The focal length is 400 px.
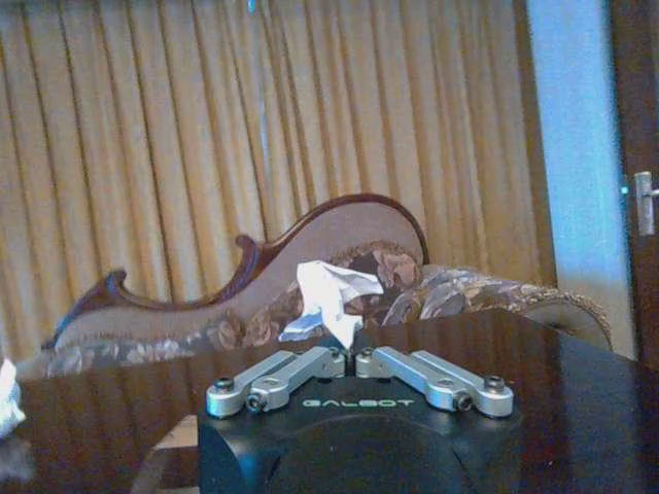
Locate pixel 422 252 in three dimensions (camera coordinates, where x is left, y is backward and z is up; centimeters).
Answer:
(-43.8, -182.9, -1.3)

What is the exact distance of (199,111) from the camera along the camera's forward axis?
7.290 feet

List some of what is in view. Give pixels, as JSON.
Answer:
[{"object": "scrap", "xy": [326, 300]}]

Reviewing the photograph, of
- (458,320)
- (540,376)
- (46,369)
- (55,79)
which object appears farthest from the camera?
(55,79)

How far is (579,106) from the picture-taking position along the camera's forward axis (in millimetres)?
1733

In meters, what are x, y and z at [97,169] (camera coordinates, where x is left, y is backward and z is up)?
(1.249, -2.186, 0.440)

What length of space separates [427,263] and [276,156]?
1038mm

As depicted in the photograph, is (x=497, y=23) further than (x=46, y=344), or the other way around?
(x=497, y=23)

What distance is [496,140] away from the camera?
2.439 m

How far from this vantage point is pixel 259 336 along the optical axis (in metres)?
1.493

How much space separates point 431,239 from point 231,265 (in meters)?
1.196

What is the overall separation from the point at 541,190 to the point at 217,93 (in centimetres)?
200.3

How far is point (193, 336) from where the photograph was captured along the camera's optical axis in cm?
154.7

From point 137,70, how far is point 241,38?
0.594m

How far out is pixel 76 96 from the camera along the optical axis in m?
2.160

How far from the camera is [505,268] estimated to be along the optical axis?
2476 mm

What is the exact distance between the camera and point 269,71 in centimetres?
225.6

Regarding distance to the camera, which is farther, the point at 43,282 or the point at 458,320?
the point at 43,282
